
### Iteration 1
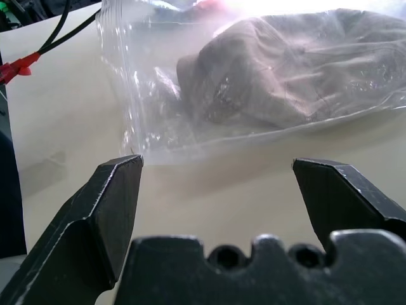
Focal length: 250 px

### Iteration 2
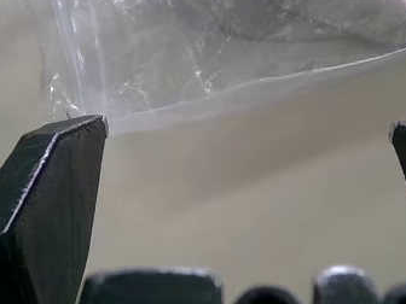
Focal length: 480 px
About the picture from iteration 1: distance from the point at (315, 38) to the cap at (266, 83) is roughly 8.9 cm
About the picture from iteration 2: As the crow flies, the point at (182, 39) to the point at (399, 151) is 13.6 cm.
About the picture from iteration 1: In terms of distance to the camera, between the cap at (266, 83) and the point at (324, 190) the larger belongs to the cap at (266, 83).
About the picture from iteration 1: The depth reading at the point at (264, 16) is 24.9 cm.
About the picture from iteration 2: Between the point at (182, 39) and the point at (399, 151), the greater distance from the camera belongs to the point at (182, 39).
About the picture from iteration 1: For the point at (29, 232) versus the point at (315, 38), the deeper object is the point at (315, 38).
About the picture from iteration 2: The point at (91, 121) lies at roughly 9.3 cm from the camera.
